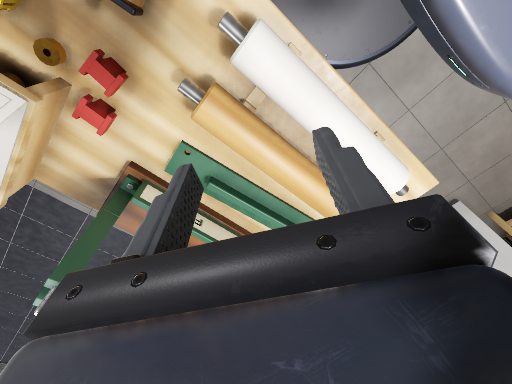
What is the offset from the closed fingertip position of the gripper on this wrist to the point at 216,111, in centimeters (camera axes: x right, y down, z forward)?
(-4.6, -7.8, 15.0)

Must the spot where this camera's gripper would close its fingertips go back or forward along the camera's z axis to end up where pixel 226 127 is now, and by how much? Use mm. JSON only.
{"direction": "forward", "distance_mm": 160}

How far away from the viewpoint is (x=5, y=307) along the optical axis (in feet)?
6.704

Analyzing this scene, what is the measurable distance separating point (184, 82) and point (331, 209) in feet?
0.882

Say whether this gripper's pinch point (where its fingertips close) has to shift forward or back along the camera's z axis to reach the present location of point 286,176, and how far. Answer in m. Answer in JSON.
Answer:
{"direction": "forward", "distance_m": 0.201}

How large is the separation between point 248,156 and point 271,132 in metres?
0.044

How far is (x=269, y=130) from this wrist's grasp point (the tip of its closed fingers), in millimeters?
194

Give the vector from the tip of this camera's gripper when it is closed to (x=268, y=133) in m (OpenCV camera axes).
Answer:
(0.018, -0.058, 0.179)

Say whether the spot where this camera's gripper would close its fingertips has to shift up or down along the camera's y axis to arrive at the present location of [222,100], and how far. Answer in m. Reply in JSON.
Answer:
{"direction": "up", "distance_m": 0.091}

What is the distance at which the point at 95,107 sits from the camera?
0.333 meters

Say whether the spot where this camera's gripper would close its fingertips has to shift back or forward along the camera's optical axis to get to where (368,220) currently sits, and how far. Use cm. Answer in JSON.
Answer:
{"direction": "back", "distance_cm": 9.2}

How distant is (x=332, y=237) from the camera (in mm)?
61

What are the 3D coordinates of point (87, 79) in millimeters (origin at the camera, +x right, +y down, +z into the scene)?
(-225, -150, 341)

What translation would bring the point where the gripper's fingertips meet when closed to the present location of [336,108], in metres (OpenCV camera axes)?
(0.099, -0.082, 0.154)

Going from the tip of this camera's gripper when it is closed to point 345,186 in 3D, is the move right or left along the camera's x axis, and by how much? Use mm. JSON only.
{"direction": "right", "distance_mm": 35}

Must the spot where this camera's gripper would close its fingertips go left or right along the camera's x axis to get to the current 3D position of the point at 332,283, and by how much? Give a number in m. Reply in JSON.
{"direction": "right", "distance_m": 0.017}

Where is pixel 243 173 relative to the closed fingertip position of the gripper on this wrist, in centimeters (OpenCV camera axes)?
(-2.0, -1.2, 26.9)

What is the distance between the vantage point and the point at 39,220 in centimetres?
152.7

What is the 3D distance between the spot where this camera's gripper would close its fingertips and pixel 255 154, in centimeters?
18.5
